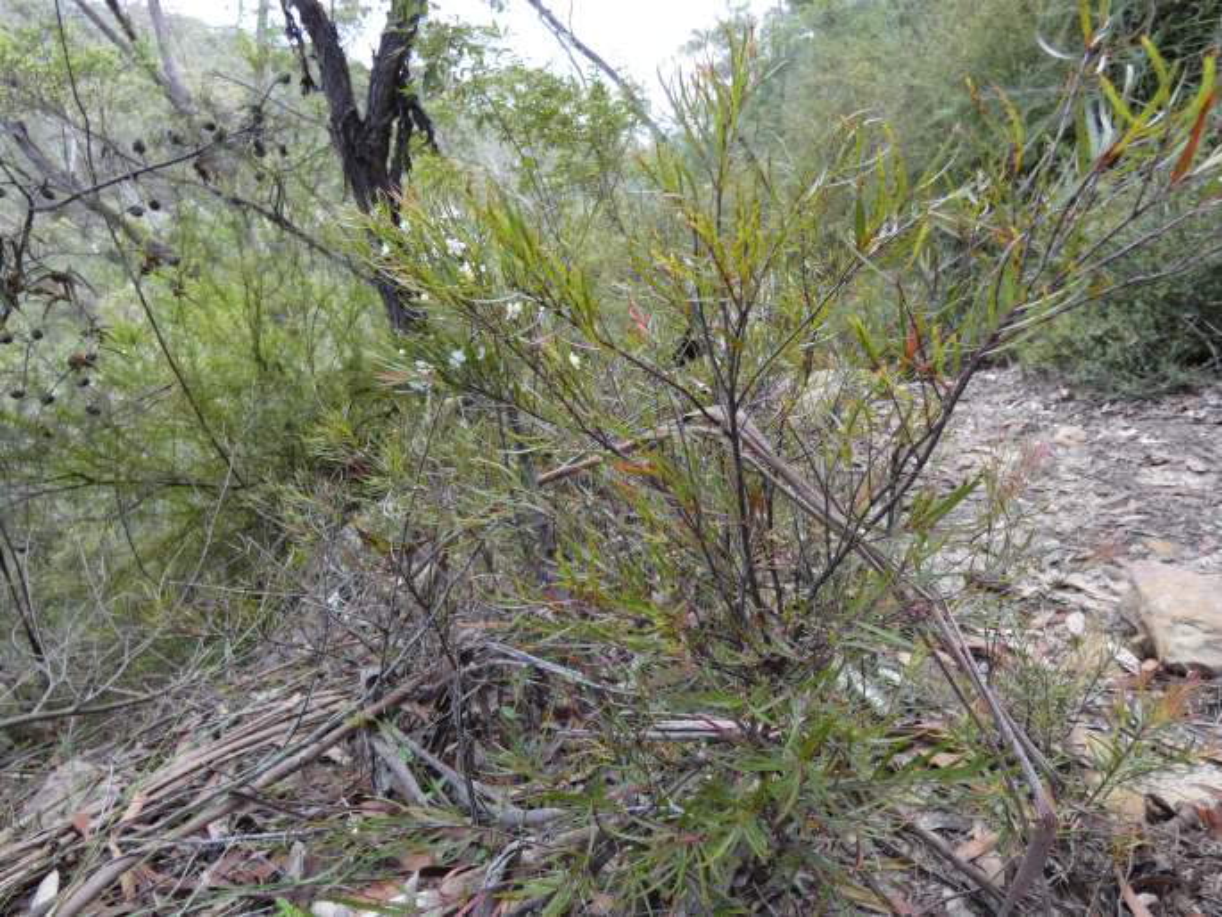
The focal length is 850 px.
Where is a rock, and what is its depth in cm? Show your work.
Pixel: (68, 793)
Edges: (18, 819), (109, 771)
Apparent span = √((109 − 18)² + (819 − 771)²) = 103 px
True span ≈ 14.0 cm
Depth = focal length × true span ÷ apparent span = 850 × 14.0 ÷ 103 = 115.5 cm
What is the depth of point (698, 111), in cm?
56.6
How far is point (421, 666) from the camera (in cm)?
101.7
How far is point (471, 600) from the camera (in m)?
1.03
